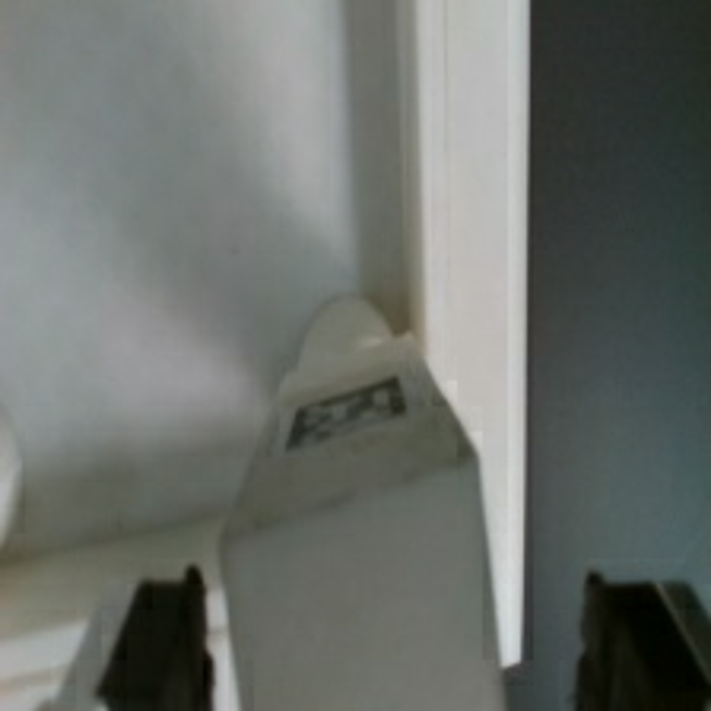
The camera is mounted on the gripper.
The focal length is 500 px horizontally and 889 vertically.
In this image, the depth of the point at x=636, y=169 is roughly 15.9 cm.
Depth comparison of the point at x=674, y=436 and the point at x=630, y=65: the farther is the point at x=674, y=436.
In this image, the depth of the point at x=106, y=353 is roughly 14.5 cm.
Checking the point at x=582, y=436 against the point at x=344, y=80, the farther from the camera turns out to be the point at x=582, y=436.
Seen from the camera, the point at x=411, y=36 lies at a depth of 12.5 cm.
